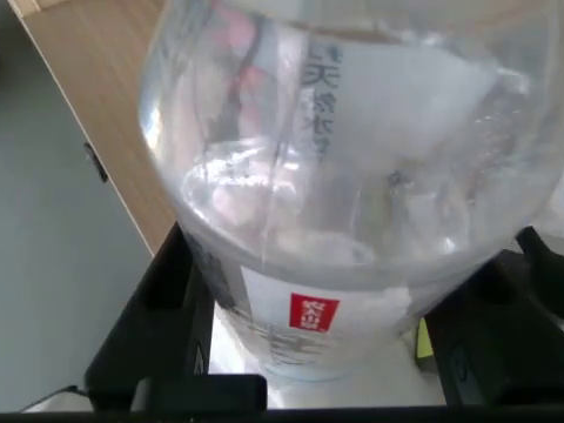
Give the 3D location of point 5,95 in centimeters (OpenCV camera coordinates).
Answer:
(-89.6, -37.5, 121.1)

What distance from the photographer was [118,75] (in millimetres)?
397

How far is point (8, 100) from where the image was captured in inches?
47.31

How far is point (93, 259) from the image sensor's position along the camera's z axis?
3.233ft

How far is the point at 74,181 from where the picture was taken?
3.563 feet

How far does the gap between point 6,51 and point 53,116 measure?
14.71 inches

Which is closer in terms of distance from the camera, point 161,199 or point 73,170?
point 161,199

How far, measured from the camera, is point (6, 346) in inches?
34.40

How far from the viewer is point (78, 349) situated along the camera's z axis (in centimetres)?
88.3

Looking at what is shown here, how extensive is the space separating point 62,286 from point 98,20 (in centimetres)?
73.8

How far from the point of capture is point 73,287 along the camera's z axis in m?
0.949

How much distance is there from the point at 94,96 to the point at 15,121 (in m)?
1.021

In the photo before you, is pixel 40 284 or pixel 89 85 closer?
pixel 89 85

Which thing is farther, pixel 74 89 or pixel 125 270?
pixel 125 270

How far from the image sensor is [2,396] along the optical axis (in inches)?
32.58

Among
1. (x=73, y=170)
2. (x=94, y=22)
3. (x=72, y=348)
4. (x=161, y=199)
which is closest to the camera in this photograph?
(x=161, y=199)

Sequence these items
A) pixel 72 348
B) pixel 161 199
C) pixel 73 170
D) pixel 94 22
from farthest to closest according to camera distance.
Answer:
pixel 73 170 → pixel 72 348 → pixel 94 22 → pixel 161 199

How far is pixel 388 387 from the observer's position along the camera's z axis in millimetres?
269

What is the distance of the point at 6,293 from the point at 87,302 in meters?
0.203

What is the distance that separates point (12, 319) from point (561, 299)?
108.4 cm

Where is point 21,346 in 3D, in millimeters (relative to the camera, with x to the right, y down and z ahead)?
(-608, 314, 876)

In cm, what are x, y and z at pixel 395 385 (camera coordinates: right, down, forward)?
(8.0, 12.3, 27.0)
